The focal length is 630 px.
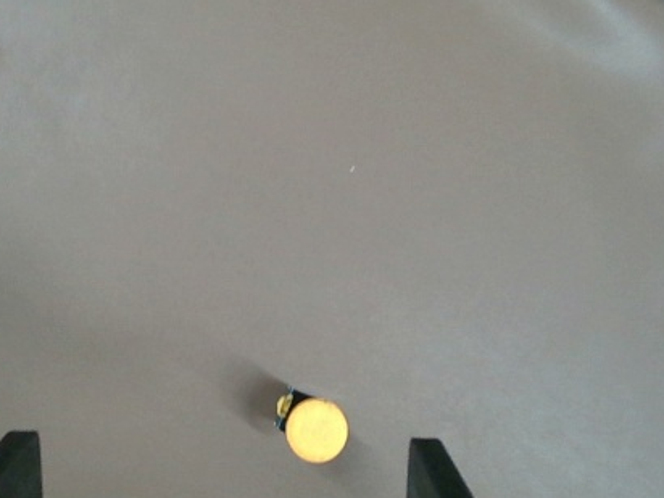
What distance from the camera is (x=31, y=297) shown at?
1.435 ft

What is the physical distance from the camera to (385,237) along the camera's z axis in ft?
1.598

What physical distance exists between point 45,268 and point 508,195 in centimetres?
35.9

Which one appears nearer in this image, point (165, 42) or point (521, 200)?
point (165, 42)

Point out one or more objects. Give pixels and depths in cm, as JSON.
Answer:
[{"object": "button", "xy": [316, 431], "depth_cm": 38.9}]

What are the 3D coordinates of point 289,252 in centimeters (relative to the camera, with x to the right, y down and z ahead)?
(-3.3, 0.2, 47.3)

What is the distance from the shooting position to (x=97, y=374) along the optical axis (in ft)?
1.447

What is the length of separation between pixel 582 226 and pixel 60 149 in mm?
410

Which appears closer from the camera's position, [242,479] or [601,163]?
[242,479]

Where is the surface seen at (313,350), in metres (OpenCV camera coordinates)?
(-0.015, 0.076, 0.470)

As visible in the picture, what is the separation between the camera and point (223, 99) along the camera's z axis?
1.557 feet

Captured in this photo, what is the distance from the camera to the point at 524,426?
1.619ft

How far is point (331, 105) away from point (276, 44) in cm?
6.5

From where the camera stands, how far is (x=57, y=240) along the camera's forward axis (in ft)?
1.457

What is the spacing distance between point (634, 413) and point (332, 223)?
0.276 meters

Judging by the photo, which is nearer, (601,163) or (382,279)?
(382,279)

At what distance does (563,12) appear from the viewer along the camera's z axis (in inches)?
20.81

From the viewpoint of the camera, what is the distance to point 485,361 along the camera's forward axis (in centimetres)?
49.3
